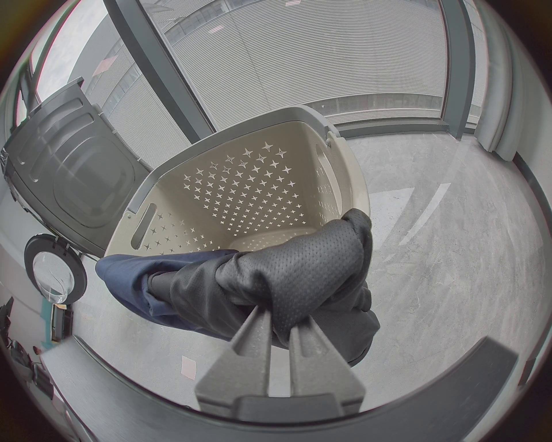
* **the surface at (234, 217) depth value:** 43.8 centimetres
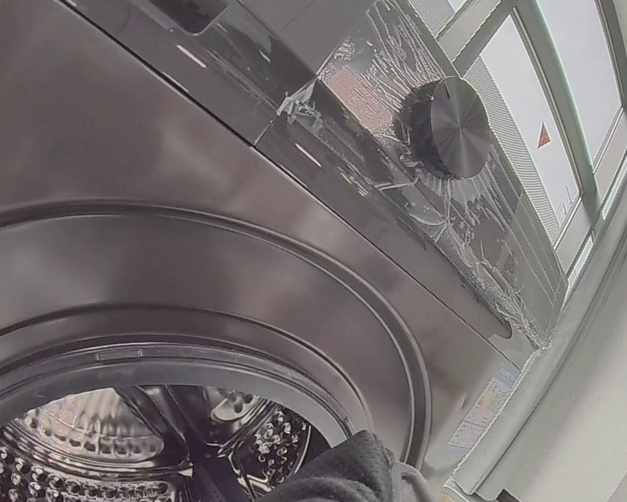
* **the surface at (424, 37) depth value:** 18.0 centimetres
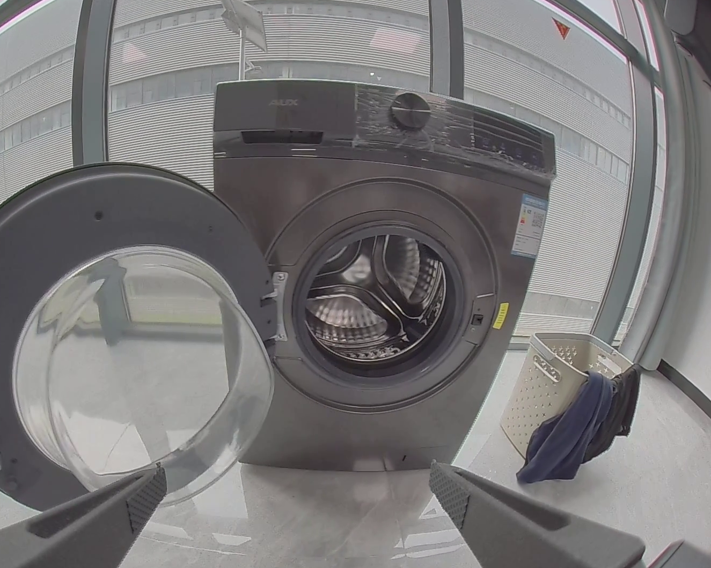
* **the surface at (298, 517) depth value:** 49.2 centimetres
